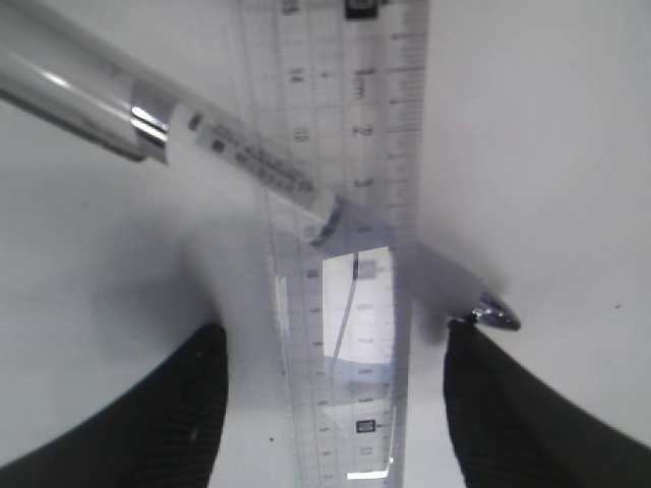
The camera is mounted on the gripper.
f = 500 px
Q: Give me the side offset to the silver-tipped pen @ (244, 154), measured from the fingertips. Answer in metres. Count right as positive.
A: -0.017
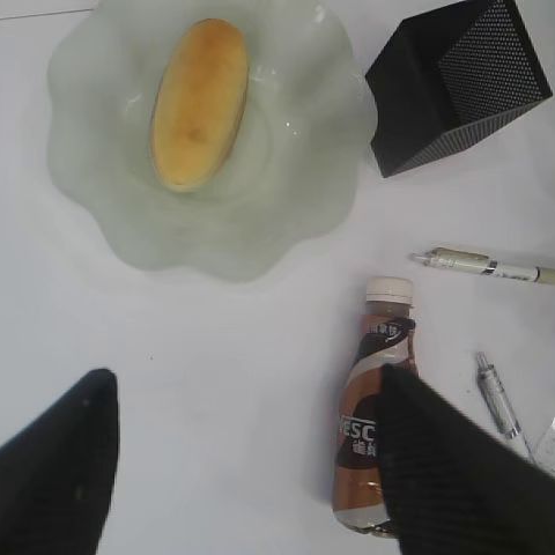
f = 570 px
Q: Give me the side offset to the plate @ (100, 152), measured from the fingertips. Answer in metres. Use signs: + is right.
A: -0.100
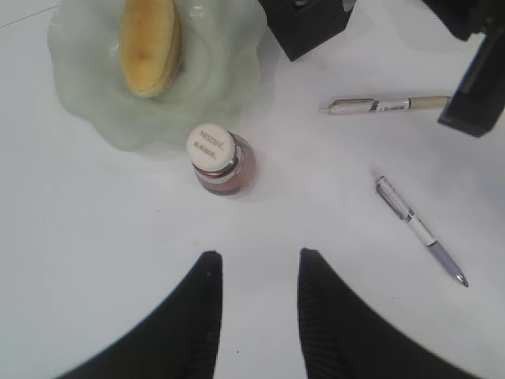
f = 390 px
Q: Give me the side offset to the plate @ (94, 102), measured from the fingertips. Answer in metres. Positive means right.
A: -0.167
